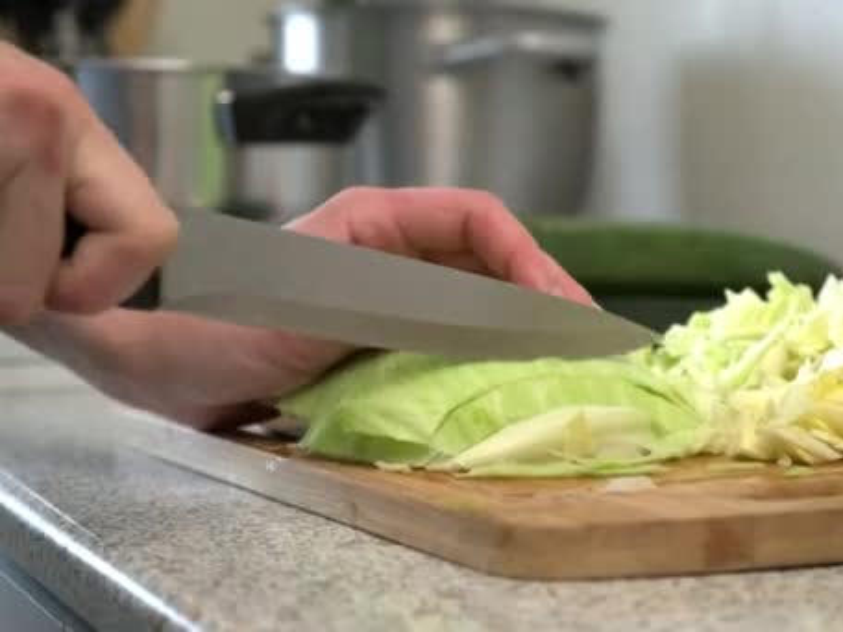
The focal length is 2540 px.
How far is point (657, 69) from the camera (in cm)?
169.9
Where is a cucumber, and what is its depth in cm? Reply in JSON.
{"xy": [671, 257], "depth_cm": 128.5}
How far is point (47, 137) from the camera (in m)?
0.82
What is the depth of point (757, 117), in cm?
158.5
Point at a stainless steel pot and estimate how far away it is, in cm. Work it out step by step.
Pixel: (230, 130)
Opposite edges: (78, 85), (348, 156)
Apparent span = sqrt((348 - 78)^2 + (156 - 85)^2) = 279 px
Actual span: about 15.2 cm
Depth = focal length * actual span / apparent span = 2540 * 15.2 / 279 = 138.4 cm
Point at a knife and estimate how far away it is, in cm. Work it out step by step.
Pixel: (363, 298)
Opposite edges: (63, 248), (651, 342)
Apparent span = sqrt((651 - 63)^2 + (342 - 248)^2) = 595 px
Actual span: about 21.2 cm
Depth = focal length * actual span / apparent span = 2540 * 21.2 / 595 = 90.5 cm
